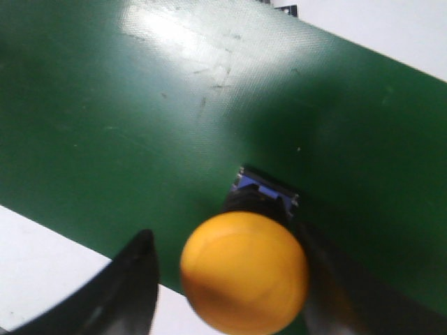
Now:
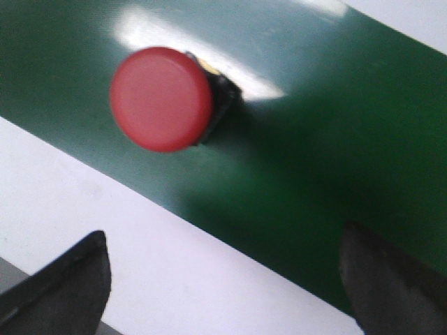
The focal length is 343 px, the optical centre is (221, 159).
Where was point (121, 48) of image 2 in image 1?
[148, 129]
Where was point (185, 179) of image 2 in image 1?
hidden
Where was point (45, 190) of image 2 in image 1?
[64, 265]
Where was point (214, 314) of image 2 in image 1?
out of view
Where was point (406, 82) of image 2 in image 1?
out of view
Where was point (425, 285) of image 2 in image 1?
on the gripper
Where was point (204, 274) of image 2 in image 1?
out of view
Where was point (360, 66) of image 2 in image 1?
[435, 138]
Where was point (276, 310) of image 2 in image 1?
out of view
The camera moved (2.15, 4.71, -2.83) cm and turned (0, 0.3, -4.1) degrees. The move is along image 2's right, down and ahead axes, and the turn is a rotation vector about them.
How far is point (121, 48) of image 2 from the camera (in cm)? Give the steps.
In image 1: (148, 129)
Lens distortion: small
Corrected for the turn = (148, 129) rotated by (0, -0.3, 4.1) degrees = (148, 124)
Shift in y = 124 − 48 = 76 px
Pixels from centre = 124 − 159 = -35 px
Depth = (focal length × move down − pixels from centre × move ahead) ÷ shift = (343 × 4.71 − (-35) × (-2.83)) ÷ 76 = (1615.53 − 99.05) ÷ 76 = 1516.48 ÷ 76 = 20.0 cm
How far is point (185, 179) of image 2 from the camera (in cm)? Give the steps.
In image 1: hidden, so can't triangulate
Estimated depth ≈ 20.6 cm
